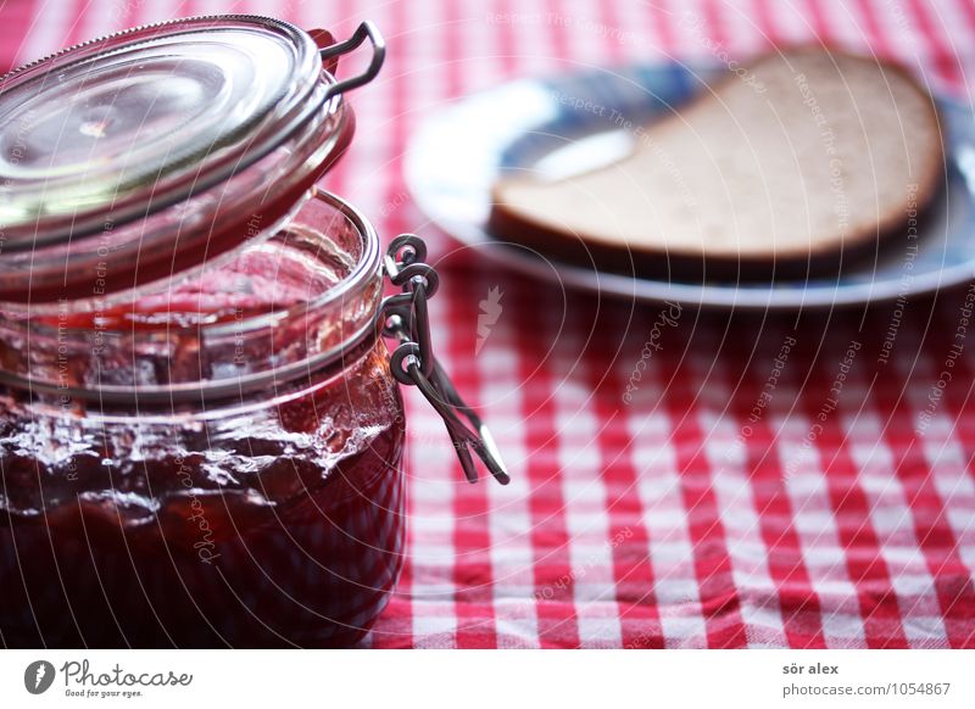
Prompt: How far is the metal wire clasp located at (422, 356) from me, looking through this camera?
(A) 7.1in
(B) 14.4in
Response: B

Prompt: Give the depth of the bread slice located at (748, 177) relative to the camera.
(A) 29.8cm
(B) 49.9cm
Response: B

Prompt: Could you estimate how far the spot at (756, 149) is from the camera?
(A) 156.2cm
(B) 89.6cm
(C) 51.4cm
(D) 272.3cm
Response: C

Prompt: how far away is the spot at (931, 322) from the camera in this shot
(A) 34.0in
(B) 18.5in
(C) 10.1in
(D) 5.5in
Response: B

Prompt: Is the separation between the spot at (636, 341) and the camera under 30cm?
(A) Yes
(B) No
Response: B

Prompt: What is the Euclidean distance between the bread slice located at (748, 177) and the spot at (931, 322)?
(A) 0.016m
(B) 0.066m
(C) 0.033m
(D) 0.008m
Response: B

